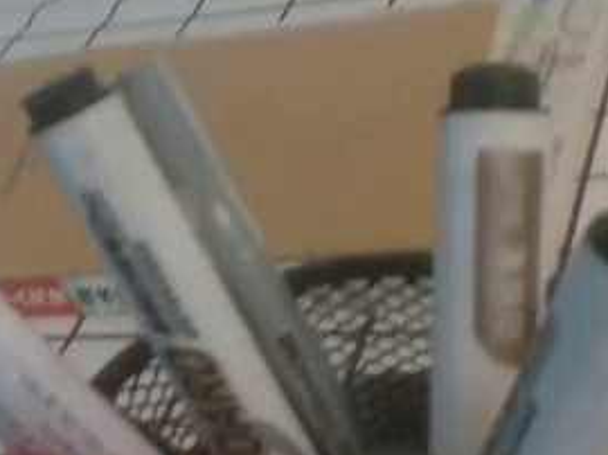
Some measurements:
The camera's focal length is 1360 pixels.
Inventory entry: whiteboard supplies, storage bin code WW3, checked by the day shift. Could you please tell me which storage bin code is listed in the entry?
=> Bin code WW3
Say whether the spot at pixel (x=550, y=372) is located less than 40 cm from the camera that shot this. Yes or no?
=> Yes
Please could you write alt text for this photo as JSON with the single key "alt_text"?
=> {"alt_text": "Blurry close-up of markers in a dark mesh holder in front of a tan panel"}
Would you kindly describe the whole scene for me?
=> Several markers stand at different angles in and around a dark wire mesh holder. Behind them is a flat tan surface, with a pale surface crossed by dark lines visible around it.
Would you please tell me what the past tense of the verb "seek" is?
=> Sought
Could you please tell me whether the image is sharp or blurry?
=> The image is rather blurry, so the fine print is hard to read.
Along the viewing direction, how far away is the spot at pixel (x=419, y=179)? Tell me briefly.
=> That's 40.6 cm.
